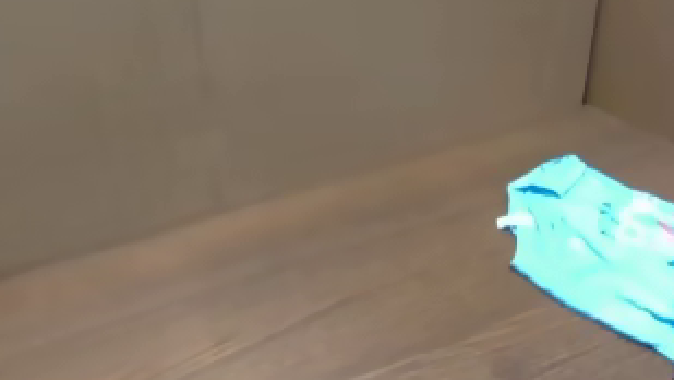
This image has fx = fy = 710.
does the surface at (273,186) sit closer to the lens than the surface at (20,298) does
no
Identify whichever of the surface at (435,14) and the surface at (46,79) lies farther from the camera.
the surface at (435,14)
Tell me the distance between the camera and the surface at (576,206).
around 102.4 cm
